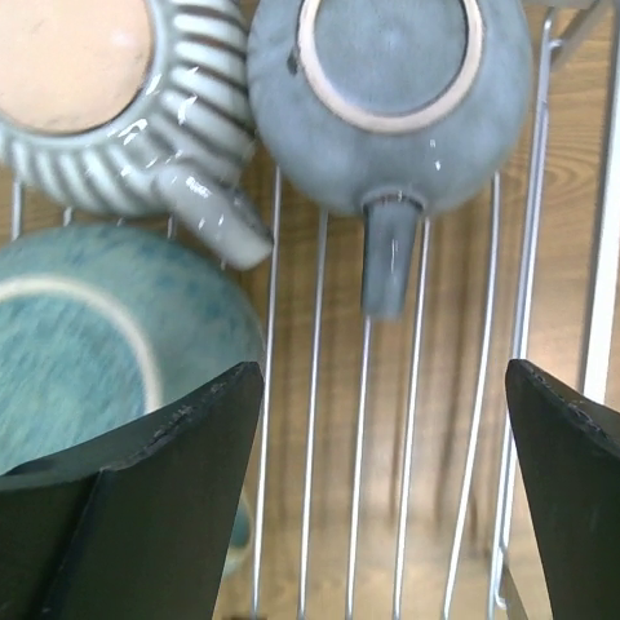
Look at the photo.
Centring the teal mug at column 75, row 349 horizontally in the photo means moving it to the right.
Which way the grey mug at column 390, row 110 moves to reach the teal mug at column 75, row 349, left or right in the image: left.
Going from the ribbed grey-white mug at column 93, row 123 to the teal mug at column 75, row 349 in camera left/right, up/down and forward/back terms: 1 centimetre left, 7 centimetres down and 0 centimetres forward.
